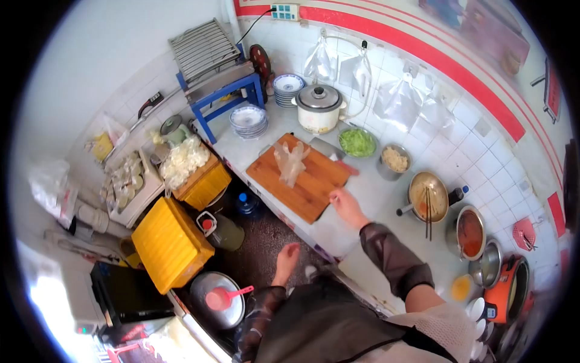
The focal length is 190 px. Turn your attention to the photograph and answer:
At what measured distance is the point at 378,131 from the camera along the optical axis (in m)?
0.833

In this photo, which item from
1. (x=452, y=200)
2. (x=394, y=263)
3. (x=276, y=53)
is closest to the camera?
(x=394, y=263)

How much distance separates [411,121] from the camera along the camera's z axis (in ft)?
2.089

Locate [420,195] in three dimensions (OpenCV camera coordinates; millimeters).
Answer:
(590, 44, 729)

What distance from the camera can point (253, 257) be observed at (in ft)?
4.558

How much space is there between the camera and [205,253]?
0.855 metres

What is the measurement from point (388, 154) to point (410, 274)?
586mm

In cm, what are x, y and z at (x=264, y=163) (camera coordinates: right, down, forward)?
(-14.2, -10.0, 82.9)

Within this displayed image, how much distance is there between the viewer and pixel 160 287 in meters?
0.665

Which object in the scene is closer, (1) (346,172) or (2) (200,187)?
(1) (346,172)

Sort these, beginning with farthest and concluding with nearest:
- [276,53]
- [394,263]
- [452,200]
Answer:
[276,53], [452,200], [394,263]

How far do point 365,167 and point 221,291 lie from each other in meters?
1.068

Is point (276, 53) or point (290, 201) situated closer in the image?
point (290, 201)

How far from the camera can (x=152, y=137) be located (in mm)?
855

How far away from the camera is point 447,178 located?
0.637 metres

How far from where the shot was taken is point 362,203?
2.578 ft

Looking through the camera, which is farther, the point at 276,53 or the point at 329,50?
the point at 276,53

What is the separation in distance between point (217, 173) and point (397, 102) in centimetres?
99.7

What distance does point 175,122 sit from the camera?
0.917 metres

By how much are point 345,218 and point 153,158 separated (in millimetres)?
1105

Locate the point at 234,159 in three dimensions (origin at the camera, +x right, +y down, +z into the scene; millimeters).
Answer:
(-307, -133, 899)

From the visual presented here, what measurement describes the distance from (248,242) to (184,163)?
0.831m

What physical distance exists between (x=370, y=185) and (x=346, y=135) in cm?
27.4
